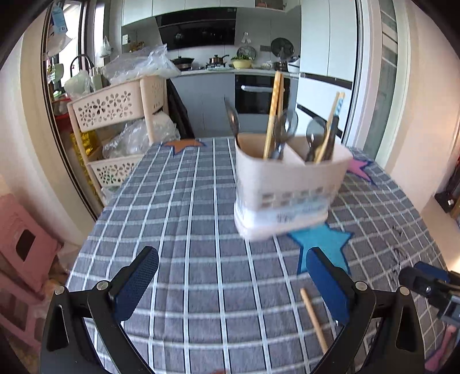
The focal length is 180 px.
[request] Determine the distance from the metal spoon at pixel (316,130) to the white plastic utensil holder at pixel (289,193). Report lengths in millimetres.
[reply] 113
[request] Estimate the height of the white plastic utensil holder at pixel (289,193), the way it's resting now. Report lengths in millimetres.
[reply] 129
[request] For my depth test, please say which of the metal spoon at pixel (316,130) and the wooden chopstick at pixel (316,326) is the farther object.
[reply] metal spoon
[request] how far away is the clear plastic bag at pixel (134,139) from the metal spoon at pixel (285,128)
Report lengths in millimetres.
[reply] 562
